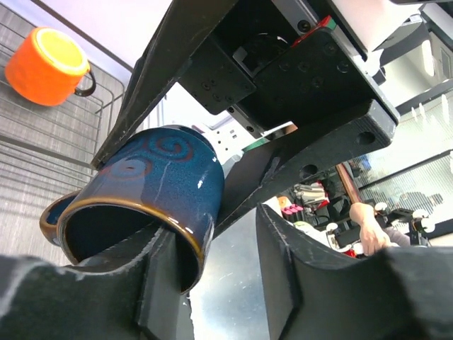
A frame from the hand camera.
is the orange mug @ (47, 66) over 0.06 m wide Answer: yes
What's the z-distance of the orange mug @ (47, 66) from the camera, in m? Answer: 0.39 m
